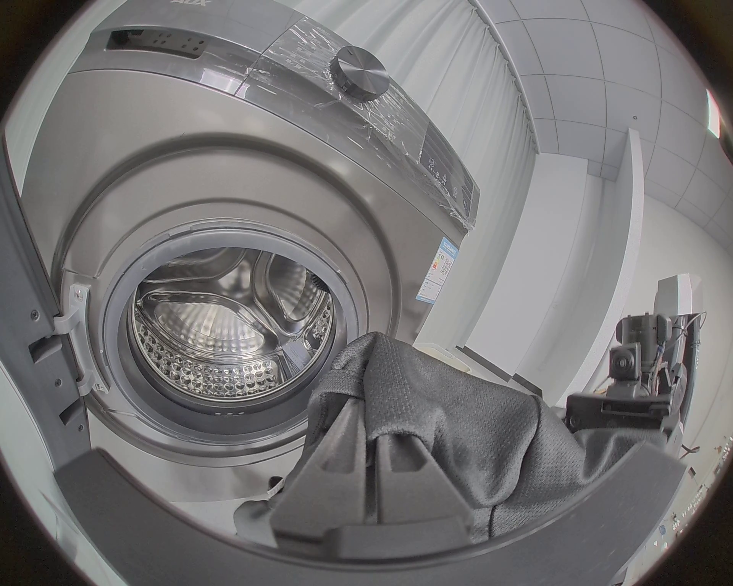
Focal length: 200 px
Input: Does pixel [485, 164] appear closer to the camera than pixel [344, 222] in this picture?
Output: Nope.
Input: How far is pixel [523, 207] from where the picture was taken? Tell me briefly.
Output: 188.9 centimeters or so.
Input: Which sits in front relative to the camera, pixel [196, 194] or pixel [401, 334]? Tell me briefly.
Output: Pixel [196, 194] is nearer.
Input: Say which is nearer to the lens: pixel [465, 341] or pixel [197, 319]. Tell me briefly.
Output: Pixel [197, 319], it seems.
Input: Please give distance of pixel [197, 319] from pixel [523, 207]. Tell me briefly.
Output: I get 295.8 centimeters.
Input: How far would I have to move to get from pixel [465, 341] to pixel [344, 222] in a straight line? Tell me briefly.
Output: Around 246.6 centimeters, point to point.
